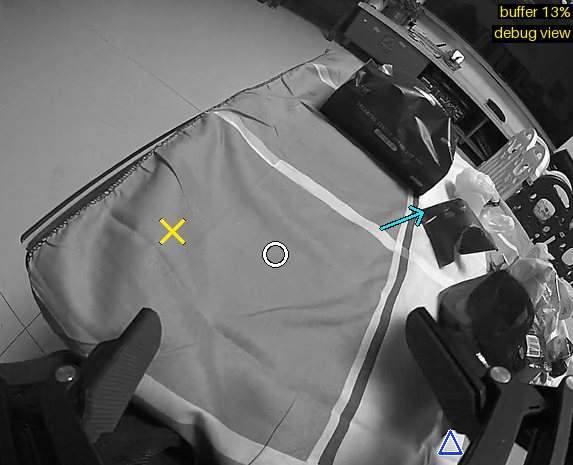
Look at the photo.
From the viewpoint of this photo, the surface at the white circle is 0.21 metres away.
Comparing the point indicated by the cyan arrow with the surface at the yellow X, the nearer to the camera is the surface at the yellow X.
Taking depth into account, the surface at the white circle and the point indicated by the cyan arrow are 0.20 metres apart.
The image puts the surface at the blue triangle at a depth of 0.19 metres.
